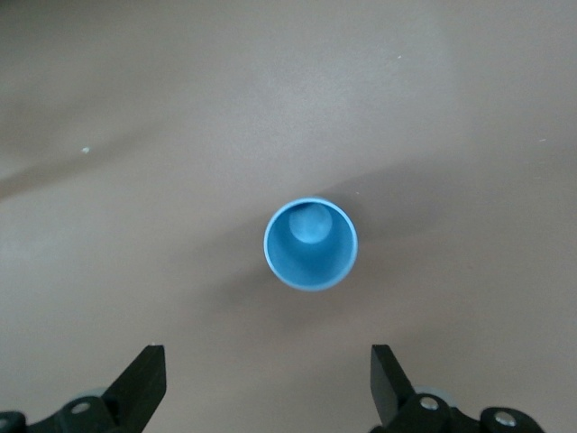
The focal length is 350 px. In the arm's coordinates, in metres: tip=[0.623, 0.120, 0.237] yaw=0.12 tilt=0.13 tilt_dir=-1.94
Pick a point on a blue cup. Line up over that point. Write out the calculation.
Blue cup: at (311, 243)
Where the gripper would land: (295, 231)
Offset right in the picture ≈ 0.019 m
Offset up in the picture ≈ -0.013 m
Picture right, in the arm's axes = (cos(yaw), sin(yaw)) = (cos(0.12), sin(0.12)) = (0.993, 0.120)
Picture up, in the arm's axes = (-sin(yaw), cos(yaw)) = (-0.120, 0.993)
Move = offset right × picture right + offset up × picture up = 0.019 × (0.993, 0.120) + (-0.013) × (-0.120, 0.993) = (0.020, -0.011) m
Goal = tip + move = (0.623, 0.120) + (0.020, -0.011) = (0.643, 0.109) m
Distance to move = √(0.020² + (-0.011)²) = 0.023 m
Lined up already (within 0.02 m)? 0.023 ≥ 0.02, so no
